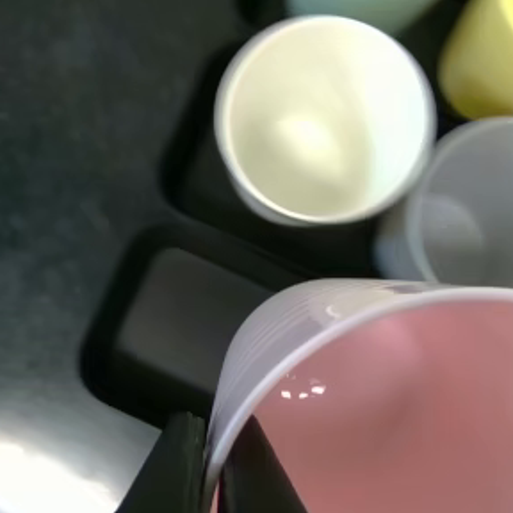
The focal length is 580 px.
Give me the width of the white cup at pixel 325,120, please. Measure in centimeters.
7.9 centimeters
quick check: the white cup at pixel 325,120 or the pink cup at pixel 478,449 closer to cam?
The pink cup
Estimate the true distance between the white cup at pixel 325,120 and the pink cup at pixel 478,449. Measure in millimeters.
151 millimeters
